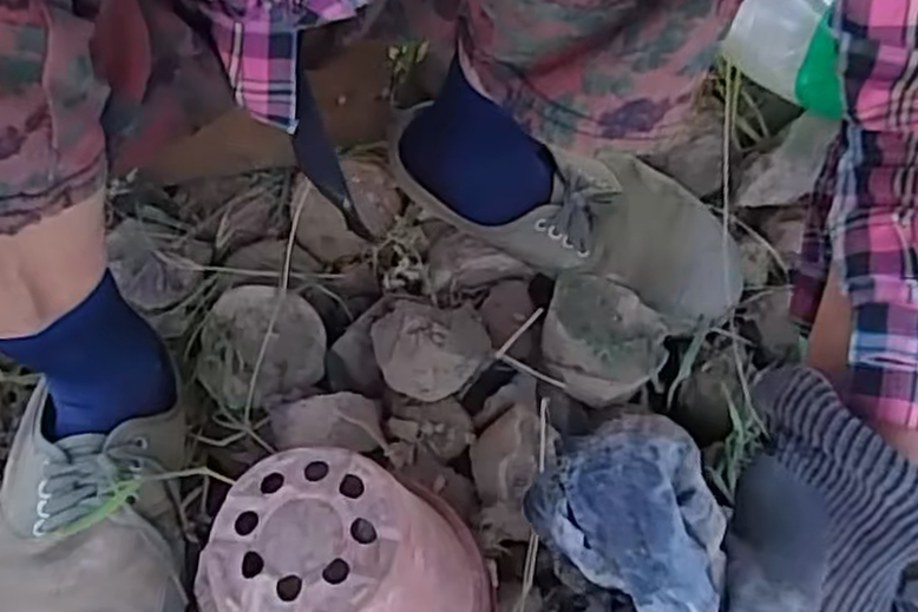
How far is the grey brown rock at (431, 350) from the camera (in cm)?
45.6
